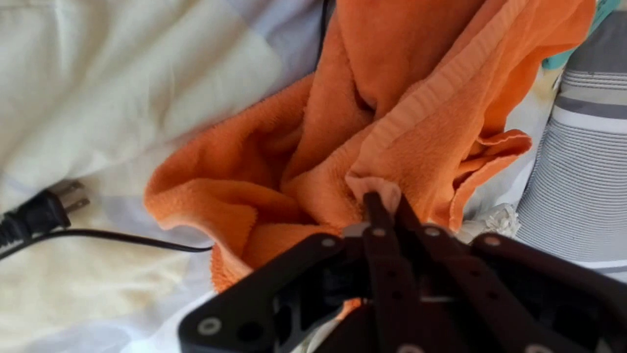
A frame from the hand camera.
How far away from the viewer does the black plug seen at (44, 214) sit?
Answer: 0.198 m
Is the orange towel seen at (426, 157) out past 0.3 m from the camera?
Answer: nope
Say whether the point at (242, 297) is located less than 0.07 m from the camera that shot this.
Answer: nope
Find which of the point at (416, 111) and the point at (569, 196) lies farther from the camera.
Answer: the point at (569, 196)
